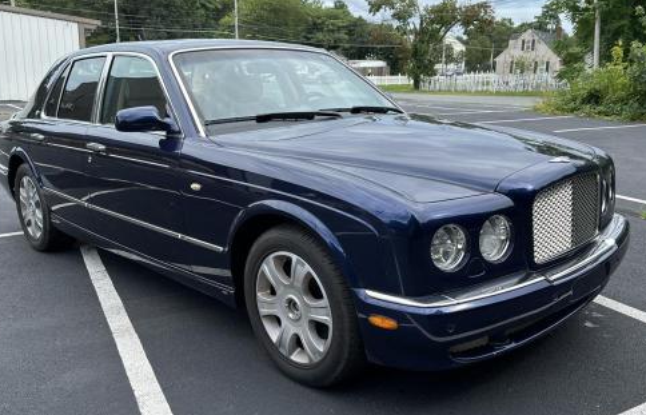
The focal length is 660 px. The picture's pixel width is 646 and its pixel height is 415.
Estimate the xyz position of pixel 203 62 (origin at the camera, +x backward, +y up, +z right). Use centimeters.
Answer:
(-403, 88, -72)

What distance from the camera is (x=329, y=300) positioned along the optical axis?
2875mm

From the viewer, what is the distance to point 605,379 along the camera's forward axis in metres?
3.09

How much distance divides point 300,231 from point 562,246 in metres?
1.21

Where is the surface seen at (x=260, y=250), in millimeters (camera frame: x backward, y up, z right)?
(-3185, -204, -295)

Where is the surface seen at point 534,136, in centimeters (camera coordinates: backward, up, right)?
(-379, 41, 124)

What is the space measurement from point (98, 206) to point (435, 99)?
2957 centimetres

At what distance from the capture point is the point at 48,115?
531cm

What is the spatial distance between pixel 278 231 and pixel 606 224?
1.80 meters

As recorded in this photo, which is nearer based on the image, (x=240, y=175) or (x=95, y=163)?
(x=240, y=175)

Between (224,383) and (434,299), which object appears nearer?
(434,299)

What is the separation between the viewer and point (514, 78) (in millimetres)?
39317

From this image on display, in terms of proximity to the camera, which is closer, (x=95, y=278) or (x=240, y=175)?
(x=240, y=175)

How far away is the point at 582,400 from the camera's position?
2911 millimetres

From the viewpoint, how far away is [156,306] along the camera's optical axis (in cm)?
431

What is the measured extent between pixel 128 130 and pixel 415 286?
1.95m

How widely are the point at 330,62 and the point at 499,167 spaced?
6.90 ft

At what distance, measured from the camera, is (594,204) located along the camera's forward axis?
10.7 feet

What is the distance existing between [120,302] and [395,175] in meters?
2.33

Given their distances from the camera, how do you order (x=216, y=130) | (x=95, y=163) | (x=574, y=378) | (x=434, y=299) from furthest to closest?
1. (x=95, y=163)
2. (x=216, y=130)
3. (x=574, y=378)
4. (x=434, y=299)

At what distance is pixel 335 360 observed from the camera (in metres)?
2.92

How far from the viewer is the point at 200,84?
3886mm

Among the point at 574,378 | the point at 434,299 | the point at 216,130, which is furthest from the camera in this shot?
the point at 216,130
